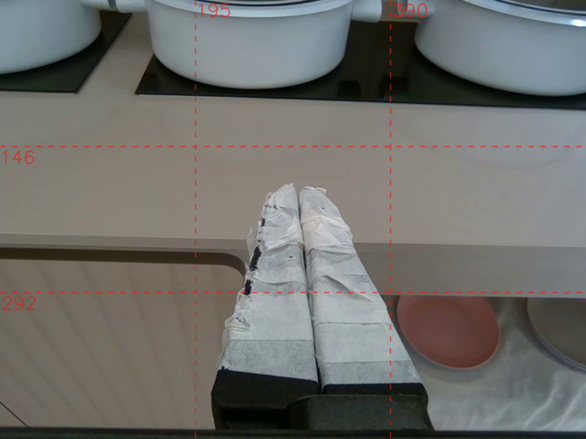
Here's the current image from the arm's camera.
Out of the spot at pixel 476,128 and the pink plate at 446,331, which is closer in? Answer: the spot at pixel 476,128
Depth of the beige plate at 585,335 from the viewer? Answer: 80.4 centimetres
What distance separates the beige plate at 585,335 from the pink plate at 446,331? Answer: 26.5 centimetres
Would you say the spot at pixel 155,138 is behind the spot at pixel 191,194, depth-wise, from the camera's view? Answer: yep
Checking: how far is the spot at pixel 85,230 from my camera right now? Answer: 36.7 centimetres
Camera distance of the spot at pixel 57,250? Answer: 37.4 centimetres
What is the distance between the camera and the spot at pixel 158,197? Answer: 40.5 centimetres
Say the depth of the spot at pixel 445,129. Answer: 54.3 centimetres
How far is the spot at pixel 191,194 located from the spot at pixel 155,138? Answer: 11.5 centimetres
